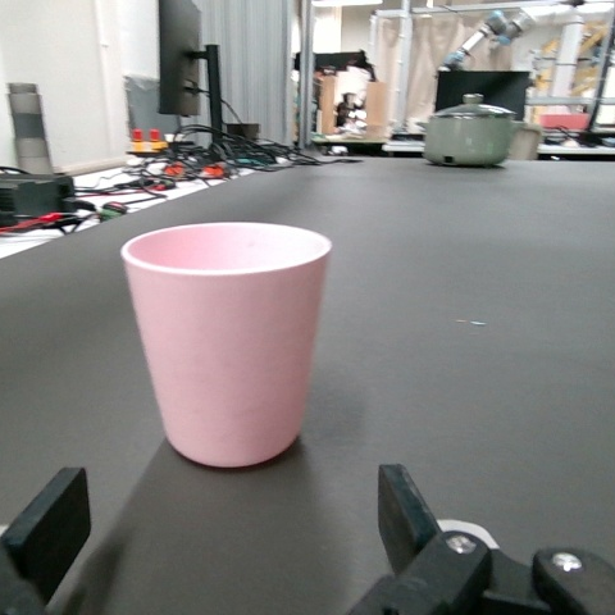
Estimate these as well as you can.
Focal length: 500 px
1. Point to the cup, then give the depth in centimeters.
(x=224, y=341), 16.2cm
